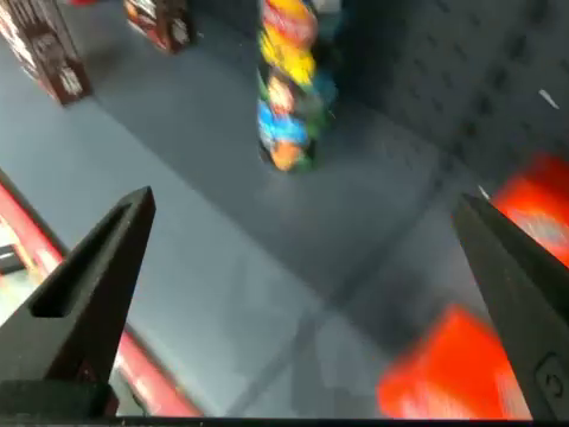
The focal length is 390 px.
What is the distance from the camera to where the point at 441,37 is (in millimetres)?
349

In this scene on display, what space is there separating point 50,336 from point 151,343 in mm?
258

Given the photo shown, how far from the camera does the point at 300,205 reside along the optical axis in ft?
1.26

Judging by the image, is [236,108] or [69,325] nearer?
[69,325]

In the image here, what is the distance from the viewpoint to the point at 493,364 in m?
0.21

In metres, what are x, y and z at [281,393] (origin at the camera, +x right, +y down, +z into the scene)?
(-0.002, 0.132, 0.284)

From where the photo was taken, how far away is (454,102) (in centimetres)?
38.2

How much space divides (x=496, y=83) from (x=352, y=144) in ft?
0.48

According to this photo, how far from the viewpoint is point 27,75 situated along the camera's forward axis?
1.536 feet

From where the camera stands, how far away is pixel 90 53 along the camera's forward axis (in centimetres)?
49.6

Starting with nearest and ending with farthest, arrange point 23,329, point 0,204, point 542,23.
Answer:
1. point 23,329
2. point 542,23
3. point 0,204

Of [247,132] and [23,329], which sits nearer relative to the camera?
[23,329]

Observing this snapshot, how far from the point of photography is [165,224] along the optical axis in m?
0.36

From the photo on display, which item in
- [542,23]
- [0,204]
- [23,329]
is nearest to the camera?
[23,329]

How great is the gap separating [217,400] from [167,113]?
12.36 inches

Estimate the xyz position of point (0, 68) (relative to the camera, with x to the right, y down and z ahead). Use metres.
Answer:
(-0.354, -0.181, 0.474)

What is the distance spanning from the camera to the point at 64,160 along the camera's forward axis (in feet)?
1.31

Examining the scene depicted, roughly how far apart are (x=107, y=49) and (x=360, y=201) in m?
0.39

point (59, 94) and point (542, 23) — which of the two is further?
point (59, 94)

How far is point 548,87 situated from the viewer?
12.64 inches

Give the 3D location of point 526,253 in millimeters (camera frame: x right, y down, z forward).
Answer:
(57, 9, 92)

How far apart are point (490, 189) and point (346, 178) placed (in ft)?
0.48

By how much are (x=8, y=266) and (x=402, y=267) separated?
1274 millimetres
